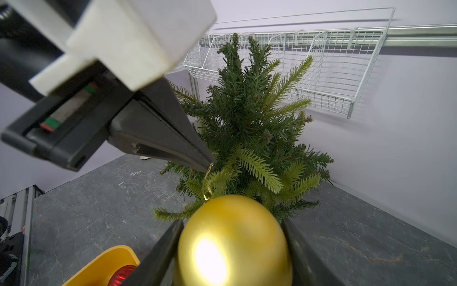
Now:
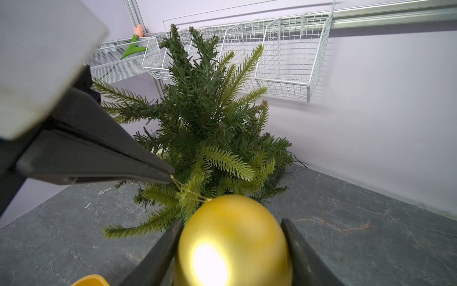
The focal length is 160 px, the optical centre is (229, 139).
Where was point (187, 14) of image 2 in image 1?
[232, 20]
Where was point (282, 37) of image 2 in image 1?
[326, 50]
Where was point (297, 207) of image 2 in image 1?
[320, 224]
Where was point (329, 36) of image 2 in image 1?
[379, 53]
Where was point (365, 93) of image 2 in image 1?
[413, 116]
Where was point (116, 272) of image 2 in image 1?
[141, 248]
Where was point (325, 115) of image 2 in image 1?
[363, 134]
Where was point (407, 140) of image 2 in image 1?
out of view
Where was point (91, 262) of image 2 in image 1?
[120, 234]
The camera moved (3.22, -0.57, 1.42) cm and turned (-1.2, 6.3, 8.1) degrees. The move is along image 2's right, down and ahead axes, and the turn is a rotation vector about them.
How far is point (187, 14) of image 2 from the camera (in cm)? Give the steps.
Same point in image 1: (232, 20)
Lens distortion: small, but non-square pixels can throw off triangulation
Estimated depth: about 54.4 cm
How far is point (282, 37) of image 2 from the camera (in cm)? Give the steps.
Same point in image 1: (326, 50)
Lens distortion: small, but non-square pixels can throw off triangulation
Estimated depth: about 41.0 cm
